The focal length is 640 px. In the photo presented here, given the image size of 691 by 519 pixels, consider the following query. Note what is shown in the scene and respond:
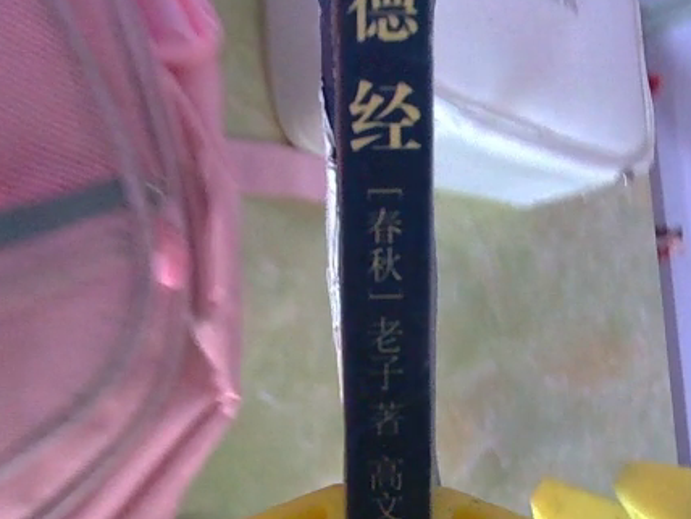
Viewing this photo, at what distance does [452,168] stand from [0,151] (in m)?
0.246

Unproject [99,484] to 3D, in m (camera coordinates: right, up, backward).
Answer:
(-0.074, -0.068, -0.193)

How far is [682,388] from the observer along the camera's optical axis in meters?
0.630

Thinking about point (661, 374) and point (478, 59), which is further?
point (661, 374)

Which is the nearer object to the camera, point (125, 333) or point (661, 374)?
point (125, 333)

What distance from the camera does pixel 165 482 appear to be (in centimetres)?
20.7

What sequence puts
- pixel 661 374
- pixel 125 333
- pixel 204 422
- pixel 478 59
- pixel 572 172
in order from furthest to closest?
pixel 661 374
pixel 572 172
pixel 478 59
pixel 204 422
pixel 125 333

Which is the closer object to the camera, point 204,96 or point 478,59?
point 204,96

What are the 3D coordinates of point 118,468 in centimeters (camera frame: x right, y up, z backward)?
(-7.0, -6.4, -19.7)

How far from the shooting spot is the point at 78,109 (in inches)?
7.46

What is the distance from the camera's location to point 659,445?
555 mm

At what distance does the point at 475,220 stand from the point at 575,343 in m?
0.143

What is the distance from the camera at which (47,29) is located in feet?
0.619

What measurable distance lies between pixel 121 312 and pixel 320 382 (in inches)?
6.41

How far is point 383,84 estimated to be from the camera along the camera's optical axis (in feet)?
0.180

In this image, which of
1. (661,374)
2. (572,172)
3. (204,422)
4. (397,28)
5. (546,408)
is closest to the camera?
(397,28)

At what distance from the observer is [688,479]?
22.0 cm

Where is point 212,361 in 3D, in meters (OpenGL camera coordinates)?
(-0.046, -0.036, -0.223)

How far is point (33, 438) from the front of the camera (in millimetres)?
175

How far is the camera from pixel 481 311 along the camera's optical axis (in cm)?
42.3

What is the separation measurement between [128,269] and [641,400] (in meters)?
0.503

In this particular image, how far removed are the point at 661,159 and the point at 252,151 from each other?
0.525m

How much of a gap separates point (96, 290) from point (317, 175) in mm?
181
